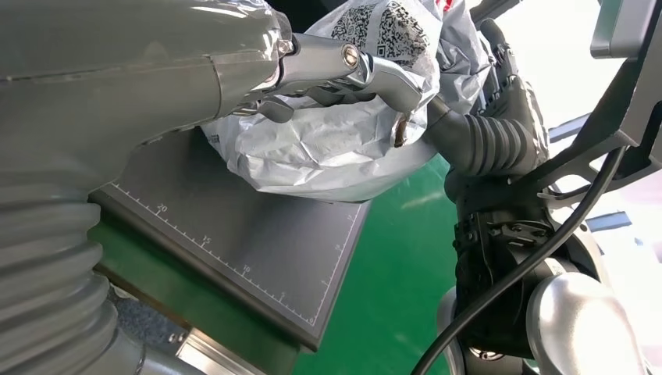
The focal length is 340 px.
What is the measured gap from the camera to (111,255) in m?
0.268

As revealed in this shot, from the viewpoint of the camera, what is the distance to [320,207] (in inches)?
15.87
